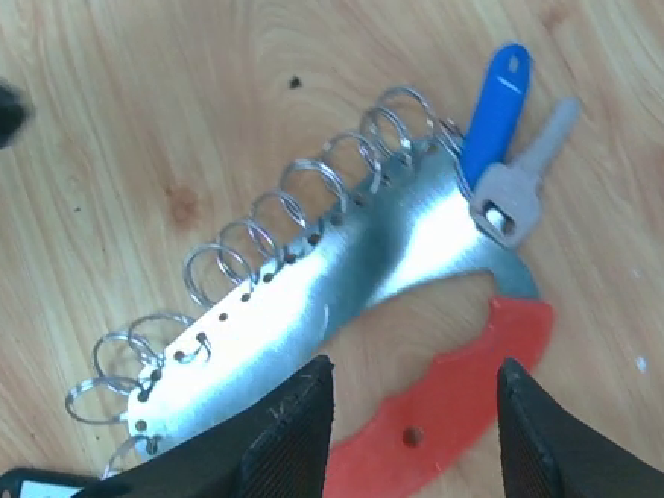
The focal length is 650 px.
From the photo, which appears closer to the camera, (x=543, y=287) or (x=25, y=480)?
(x=543, y=287)

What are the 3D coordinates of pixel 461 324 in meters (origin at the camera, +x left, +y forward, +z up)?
(-0.042, 0.206, -0.024)

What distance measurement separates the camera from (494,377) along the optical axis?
19.7 centimetres

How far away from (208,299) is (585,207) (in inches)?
5.08

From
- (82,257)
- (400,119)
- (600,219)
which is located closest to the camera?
(600,219)

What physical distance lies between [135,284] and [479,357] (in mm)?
122

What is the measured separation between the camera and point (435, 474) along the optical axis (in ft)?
0.657

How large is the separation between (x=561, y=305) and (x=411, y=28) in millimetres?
107

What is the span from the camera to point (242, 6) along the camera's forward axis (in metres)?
0.243

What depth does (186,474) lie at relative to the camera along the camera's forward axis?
8.3 centimetres

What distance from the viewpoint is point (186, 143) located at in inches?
9.53

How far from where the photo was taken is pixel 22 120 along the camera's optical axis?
0.371ft

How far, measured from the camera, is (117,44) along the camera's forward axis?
255 mm

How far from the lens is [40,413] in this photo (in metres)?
0.243

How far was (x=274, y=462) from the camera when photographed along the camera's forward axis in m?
0.093

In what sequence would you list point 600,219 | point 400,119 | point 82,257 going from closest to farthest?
point 600,219 → point 400,119 → point 82,257

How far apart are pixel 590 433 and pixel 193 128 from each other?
0.186 m

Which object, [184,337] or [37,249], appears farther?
[37,249]

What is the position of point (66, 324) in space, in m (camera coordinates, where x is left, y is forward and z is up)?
(0.091, 0.245, -0.027)

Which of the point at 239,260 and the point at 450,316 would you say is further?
the point at 239,260

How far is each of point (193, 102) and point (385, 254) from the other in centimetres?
8.9

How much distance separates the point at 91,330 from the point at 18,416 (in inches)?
1.58

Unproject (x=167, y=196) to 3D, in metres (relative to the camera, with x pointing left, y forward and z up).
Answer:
(0.056, 0.241, 0.018)
